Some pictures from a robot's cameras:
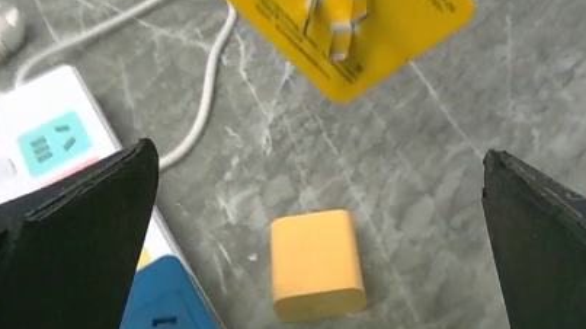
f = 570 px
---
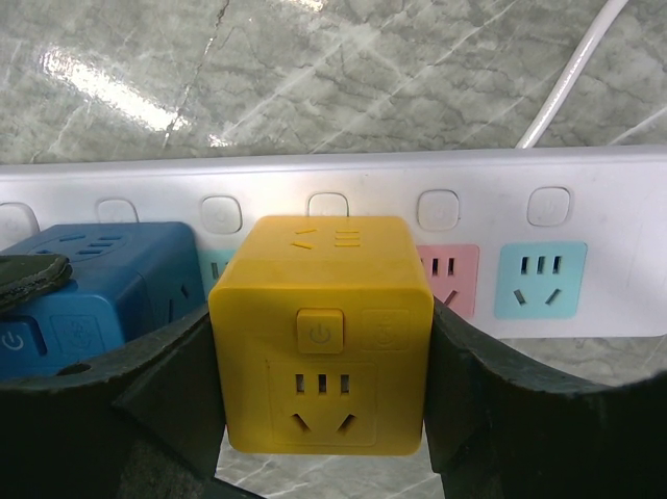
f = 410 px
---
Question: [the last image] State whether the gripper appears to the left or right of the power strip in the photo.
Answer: Left.

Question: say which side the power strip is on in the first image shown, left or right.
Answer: Left.

